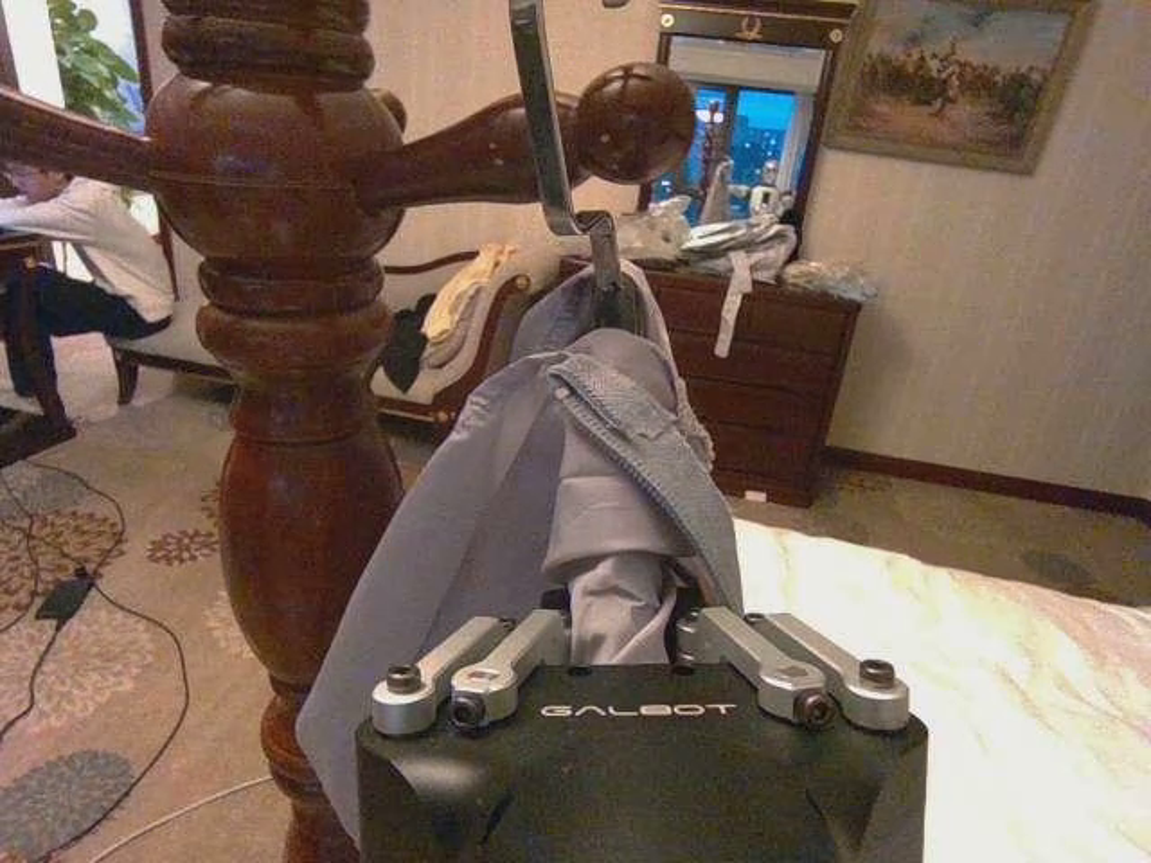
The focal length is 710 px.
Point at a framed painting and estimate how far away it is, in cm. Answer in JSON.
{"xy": [957, 81], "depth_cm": 277.2}
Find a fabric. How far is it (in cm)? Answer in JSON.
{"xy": [85, 216], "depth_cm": 259.1}
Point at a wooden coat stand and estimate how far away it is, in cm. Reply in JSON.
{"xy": [274, 162], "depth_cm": 22.6}
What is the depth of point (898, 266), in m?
3.08
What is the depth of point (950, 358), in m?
3.19
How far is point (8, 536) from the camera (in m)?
2.24
